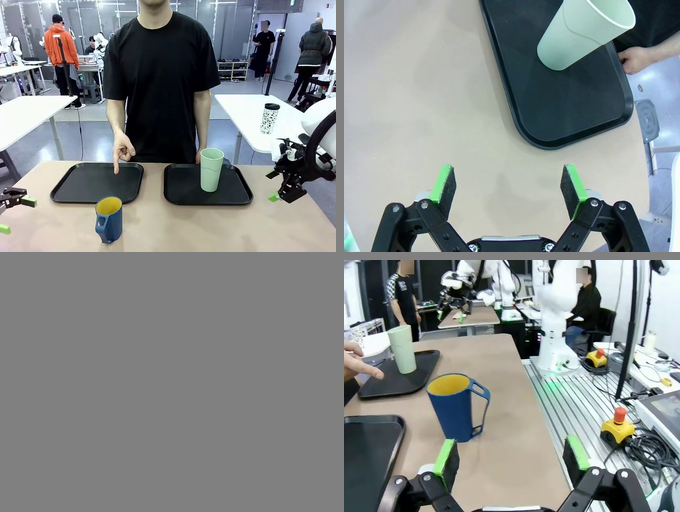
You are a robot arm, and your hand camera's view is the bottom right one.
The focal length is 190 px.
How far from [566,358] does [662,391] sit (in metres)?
0.48

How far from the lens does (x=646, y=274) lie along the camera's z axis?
1.77m

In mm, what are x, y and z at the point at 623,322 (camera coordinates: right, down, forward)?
(1700, -977, 2485)

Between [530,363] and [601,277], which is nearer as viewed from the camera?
[530,363]

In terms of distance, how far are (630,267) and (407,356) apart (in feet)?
9.99

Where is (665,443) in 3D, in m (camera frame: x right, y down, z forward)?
(0.479, 0.176, 0.442)

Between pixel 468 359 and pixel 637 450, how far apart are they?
639mm

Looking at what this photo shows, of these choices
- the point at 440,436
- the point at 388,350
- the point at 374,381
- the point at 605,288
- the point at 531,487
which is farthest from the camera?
the point at 605,288

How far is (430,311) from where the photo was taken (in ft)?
13.44

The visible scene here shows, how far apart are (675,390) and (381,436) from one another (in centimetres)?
110.0

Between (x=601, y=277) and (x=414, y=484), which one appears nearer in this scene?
(x=414, y=484)

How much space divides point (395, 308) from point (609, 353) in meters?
2.18

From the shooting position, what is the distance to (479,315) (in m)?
2.06

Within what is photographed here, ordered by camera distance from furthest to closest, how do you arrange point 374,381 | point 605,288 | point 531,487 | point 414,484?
point 605,288
point 374,381
point 531,487
point 414,484

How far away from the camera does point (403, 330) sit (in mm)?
541

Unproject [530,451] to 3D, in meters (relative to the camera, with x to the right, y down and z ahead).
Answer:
(0.033, 0.118, 0.335)

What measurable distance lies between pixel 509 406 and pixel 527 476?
0.640 ft

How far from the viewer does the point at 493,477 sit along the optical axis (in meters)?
0.29

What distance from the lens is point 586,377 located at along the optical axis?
2.847 feet

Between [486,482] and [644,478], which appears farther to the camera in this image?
[644,478]

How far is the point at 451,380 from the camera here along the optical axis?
0.35 metres

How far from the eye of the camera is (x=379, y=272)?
3.36 m

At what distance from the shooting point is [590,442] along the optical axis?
0.53 m
